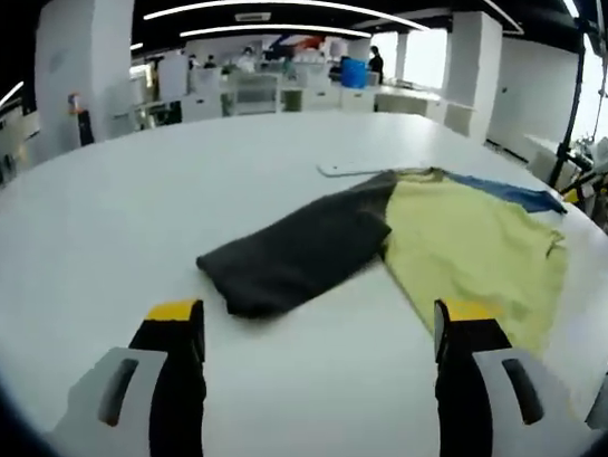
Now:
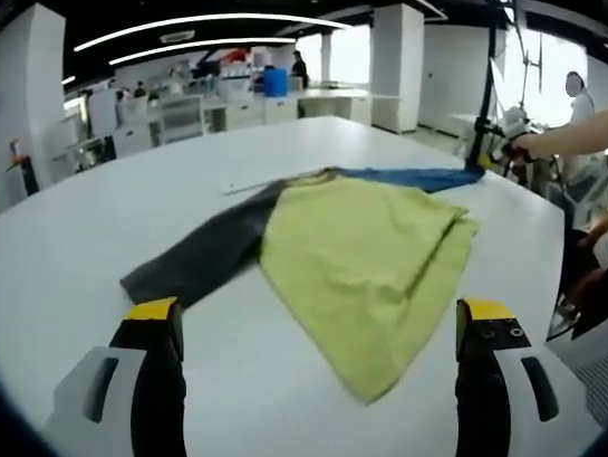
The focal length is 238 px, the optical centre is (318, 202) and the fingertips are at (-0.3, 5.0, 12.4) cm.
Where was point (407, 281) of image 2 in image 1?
[529, 298]
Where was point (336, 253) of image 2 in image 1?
[460, 258]
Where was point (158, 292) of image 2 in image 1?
[257, 280]
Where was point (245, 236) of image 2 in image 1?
[363, 225]
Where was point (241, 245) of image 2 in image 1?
[363, 235]
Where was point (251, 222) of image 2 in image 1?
[367, 211]
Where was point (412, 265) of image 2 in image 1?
[531, 283]
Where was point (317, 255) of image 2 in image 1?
[442, 257]
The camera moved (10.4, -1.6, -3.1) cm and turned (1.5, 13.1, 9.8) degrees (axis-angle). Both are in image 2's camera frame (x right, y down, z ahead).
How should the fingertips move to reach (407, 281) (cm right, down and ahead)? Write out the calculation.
Same point in image 1: (529, 298)
Lens distortion: too large to triangulate
Depth ≈ 25.3 cm
Right of the camera ≈ 10.4 cm
Down from the camera ≈ 9.1 cm
From the fingertips = (right, down, depth) - fingertips = (10.4, 9.1, 25.3) - (-0.3, 5.0, 12.4) = (10.7, 4.1, 12.9) cm
Would the fingertips close on that exact spot? no
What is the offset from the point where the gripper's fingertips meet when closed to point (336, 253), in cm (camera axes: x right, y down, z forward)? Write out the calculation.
Same point in image 1: (460, 258)
Lens distortion: too large to triangulate
Depth ≈ 31.8 cm
Right of the camera = (x - centre x) * depth / focal length = (336 - 318) * 31.8 / 238 = 2.4 cm
Down from the camera = (y - centre y) * depth / focal length = (253 - 202) * 31.8 / 238 = 6.8 cm
From the fingertips = (right, down, depth) - fingertips = (2.4, 6.8, 31.8) - (-0.3, 5.0, 12.4) = (2.7, 1.8, 19.4) cm
Would the fingertips close on that exact spot? no
